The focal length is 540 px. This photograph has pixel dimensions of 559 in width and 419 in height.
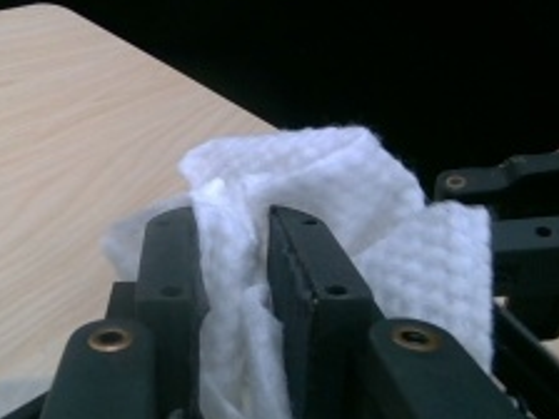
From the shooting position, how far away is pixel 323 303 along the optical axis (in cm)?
7.5

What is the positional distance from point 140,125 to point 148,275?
354mm

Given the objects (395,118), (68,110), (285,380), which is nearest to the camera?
(285,380)

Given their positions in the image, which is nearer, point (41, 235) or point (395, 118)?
point (41, 235)

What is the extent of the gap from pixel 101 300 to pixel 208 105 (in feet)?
0.798

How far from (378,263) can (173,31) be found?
1048mm

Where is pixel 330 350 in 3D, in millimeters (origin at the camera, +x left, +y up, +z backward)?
(-7, -20, -77)

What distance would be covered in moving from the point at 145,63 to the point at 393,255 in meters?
0.448

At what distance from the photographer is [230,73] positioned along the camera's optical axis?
1017 millimetres

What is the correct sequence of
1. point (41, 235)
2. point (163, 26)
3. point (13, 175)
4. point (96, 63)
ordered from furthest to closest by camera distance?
point (163, 26)
point (96, 63)
point (13, 175)
point (41, 235)

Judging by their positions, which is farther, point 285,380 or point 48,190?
point 48,190

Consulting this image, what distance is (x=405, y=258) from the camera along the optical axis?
0.316 ft

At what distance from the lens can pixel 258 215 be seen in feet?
0.327

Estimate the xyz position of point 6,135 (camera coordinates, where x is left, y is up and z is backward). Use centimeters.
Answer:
(18.8, 5.1, -34.8)

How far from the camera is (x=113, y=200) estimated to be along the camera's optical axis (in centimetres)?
33.9

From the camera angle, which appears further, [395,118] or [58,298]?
[395,118]

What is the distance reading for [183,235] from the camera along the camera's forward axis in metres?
0.092

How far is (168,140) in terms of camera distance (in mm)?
411

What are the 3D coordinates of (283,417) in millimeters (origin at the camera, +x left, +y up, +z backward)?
(0, -31, -82)

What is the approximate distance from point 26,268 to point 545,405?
257 mm

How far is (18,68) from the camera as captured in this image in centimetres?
41.5

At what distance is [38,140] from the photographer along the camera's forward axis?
0.356 meters

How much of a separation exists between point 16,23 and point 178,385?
49.7cm
